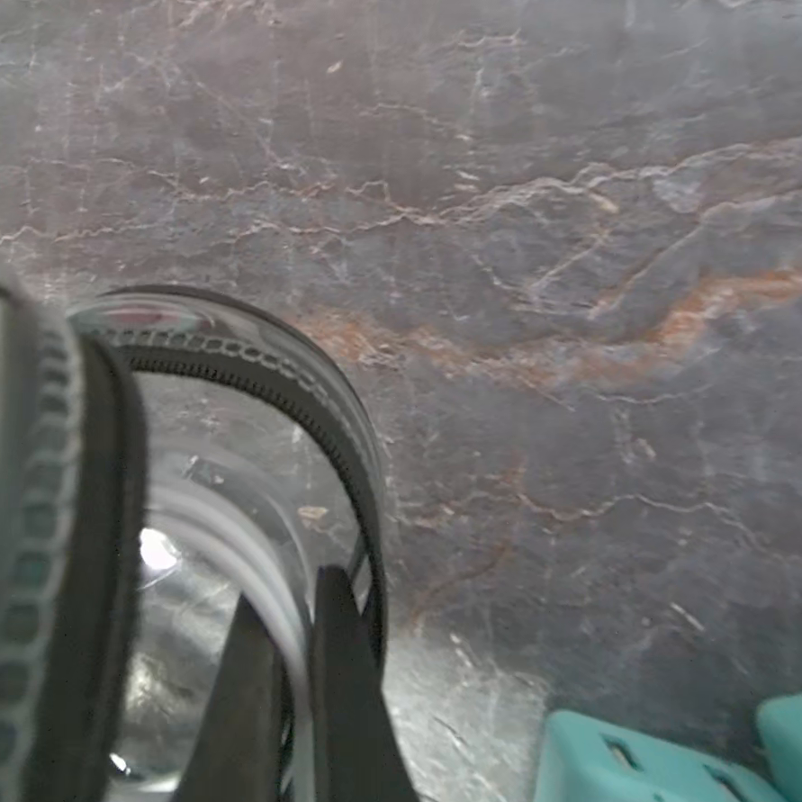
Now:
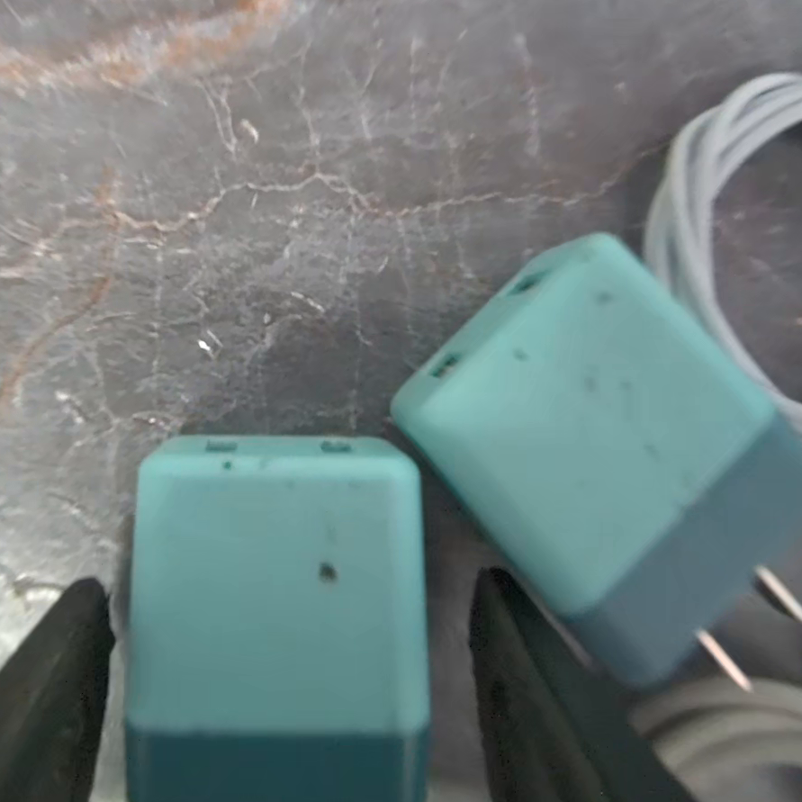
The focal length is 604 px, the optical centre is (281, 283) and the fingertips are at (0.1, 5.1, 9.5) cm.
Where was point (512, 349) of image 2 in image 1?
out of view
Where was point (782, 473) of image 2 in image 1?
out of view
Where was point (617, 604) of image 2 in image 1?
out of view
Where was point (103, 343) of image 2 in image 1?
[496, 603]
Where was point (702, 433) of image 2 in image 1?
out of view
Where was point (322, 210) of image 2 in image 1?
[709, 536]
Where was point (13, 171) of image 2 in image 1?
[436, 439]
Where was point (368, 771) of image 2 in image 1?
out of view
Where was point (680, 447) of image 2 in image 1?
out of view
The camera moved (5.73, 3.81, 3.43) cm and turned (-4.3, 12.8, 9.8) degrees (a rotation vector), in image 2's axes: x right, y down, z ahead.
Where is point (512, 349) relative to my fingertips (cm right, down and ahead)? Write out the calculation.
Same point in image 1: out of view, so can't triangulate
Depth ≈ 8.4 cm
Right of the camera = (x - centre x) * depth / focal length = (512 - 281) * 8.4 / 604 = 3.2 cm
Down from the camera = (y - centre y) * depth / focal length = (349 - 283) * 8.4 / 604 = 0.9 cm
Offset = (right, down, depth) - fingertips = (3.2, 0.9, 8.4) - (0.1, 5.1, 9.5) = (3.1, -4.2, -1.1) cm
Between the fingers? no
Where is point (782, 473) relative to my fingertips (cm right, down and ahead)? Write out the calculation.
Same point in image 1: out of view, so can't triangulate
Depth ≈ 8.2 cm
Right of the camera ≈ 6.8 cm
Down from the camera ≈ 2.4 cm
Offset = (right, down, depth) - fingertips = (6.8, 2.4, 8.2) - (0.1, 5.1, 9.5) = (6.7, -2.7, -1.3) cm
Between the fingers? no
